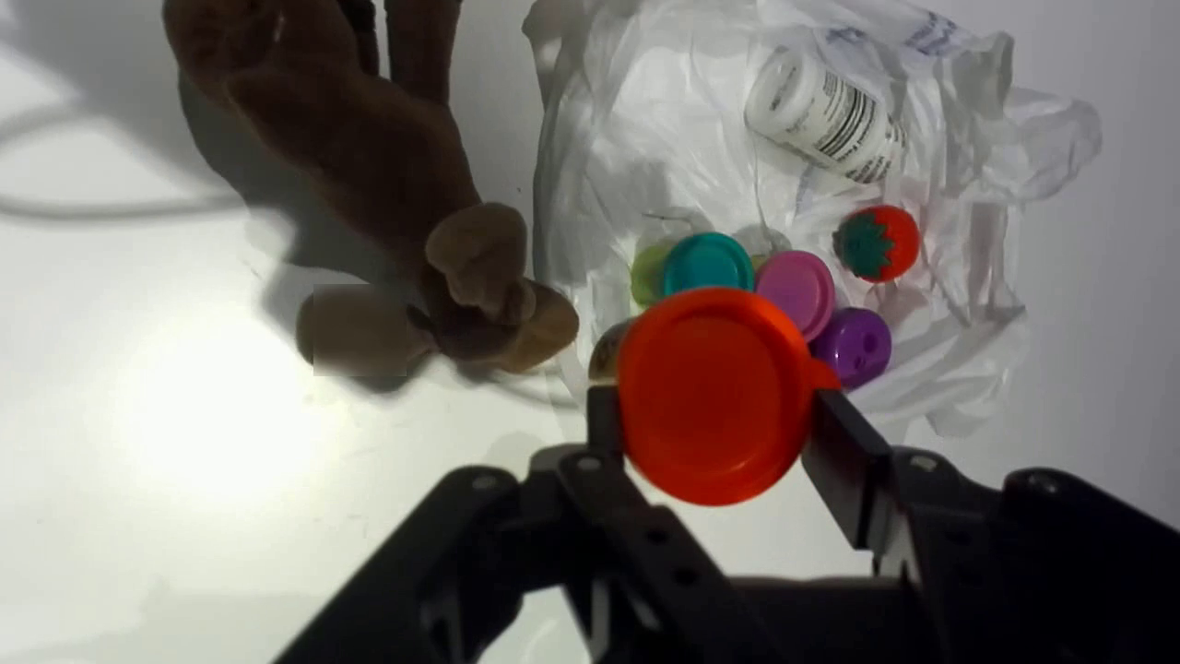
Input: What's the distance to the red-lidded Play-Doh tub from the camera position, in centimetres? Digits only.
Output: 15.9
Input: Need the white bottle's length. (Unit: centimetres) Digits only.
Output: 8.7
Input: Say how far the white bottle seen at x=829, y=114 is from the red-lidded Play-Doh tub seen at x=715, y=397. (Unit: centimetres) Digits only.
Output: 25.0
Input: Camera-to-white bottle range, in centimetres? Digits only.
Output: 35.2
